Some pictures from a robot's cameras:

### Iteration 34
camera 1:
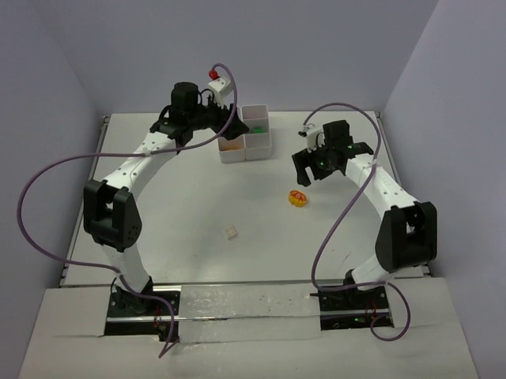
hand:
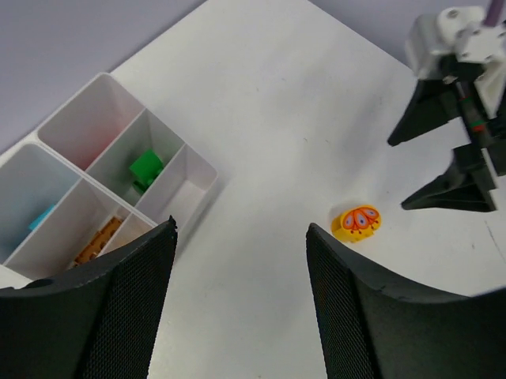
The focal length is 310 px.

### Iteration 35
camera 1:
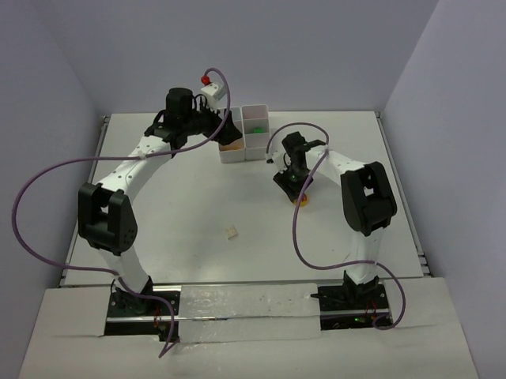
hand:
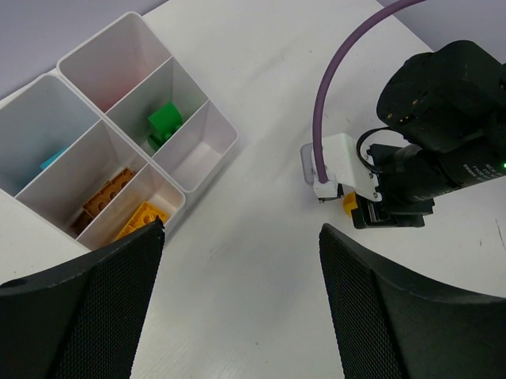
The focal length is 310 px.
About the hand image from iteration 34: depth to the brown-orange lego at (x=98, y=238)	35.1 centimeters.
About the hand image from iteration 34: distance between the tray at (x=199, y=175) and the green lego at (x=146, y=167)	6.9 centimeters.
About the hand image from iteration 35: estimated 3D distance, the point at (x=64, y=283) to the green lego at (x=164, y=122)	27.8 centimeters.
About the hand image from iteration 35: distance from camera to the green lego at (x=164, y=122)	33.2 centimeters.
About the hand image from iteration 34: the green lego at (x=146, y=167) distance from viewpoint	34.6 centimeters.
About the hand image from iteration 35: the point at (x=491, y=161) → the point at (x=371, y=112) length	29.4 centimeters.
